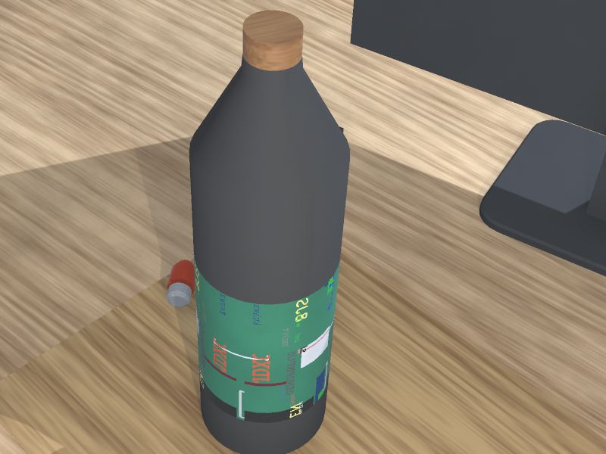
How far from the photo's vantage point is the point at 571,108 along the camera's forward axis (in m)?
0.831

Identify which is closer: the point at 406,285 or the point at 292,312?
the point at 292,312

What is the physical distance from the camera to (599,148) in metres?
0.919

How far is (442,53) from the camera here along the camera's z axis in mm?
866

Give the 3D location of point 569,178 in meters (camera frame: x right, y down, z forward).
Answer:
(0.236, -0.043, 0.886)

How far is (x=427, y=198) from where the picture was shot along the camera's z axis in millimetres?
874

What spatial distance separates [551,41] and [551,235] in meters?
0.159

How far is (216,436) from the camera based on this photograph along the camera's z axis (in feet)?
2.239

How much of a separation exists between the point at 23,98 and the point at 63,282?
24.9 centimetres

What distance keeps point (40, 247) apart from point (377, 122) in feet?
1.100

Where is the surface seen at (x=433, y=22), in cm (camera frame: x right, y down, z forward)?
(11.1, -17.4, 85.2)

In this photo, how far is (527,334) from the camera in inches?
30.16

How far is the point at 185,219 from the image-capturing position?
0.842m

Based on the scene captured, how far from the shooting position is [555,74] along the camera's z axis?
0.820m

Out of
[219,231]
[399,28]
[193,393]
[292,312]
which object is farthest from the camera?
[399,28]

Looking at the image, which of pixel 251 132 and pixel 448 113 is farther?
pixel 448 113

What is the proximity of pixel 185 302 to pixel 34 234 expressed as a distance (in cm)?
15.3
